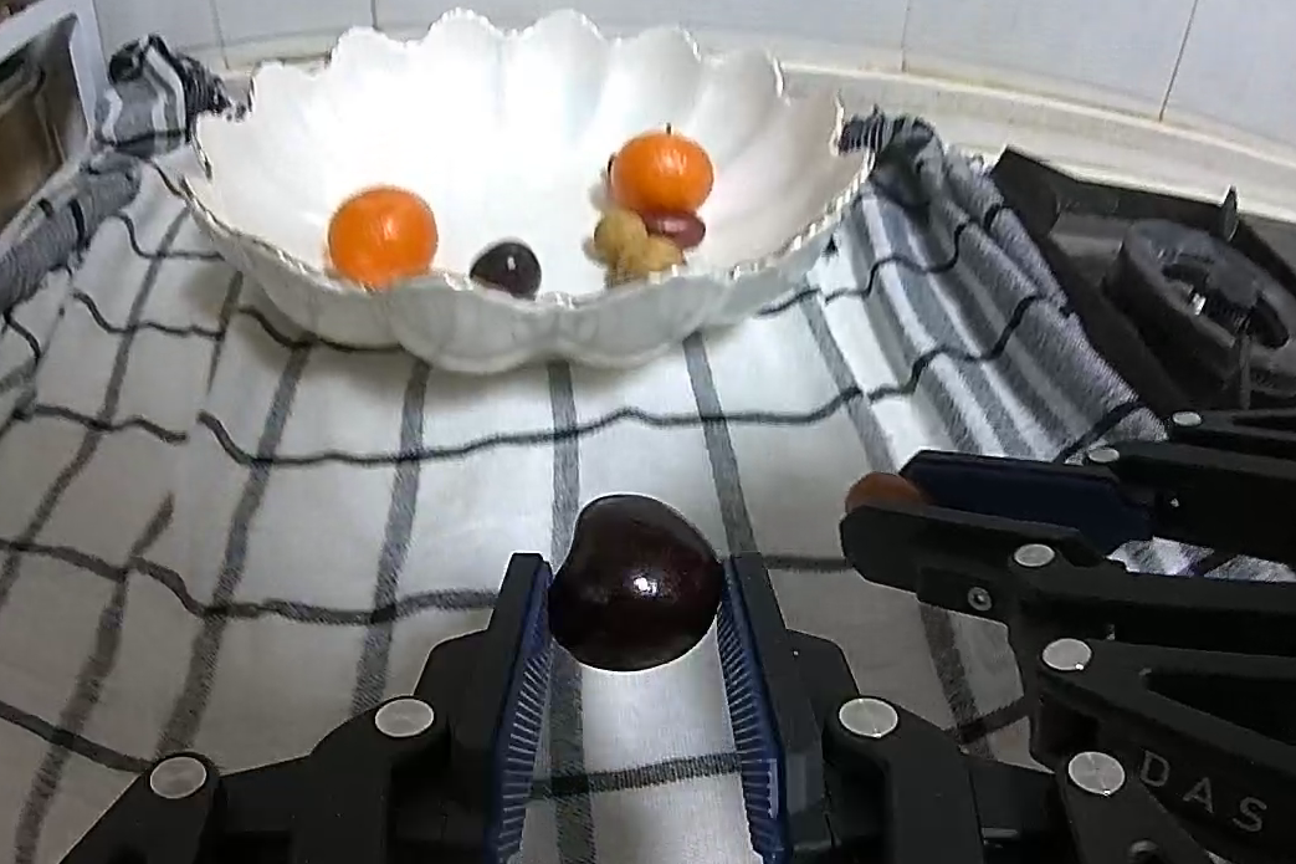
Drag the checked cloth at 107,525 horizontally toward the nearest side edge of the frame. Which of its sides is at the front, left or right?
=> Left
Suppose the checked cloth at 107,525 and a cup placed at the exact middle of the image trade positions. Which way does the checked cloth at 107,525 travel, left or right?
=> Right
